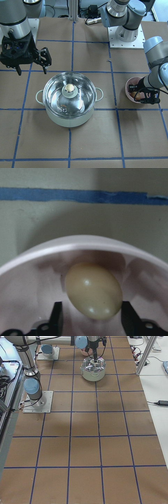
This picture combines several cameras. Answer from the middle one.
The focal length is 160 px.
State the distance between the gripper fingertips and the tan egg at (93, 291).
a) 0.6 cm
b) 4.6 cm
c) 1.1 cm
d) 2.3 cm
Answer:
b
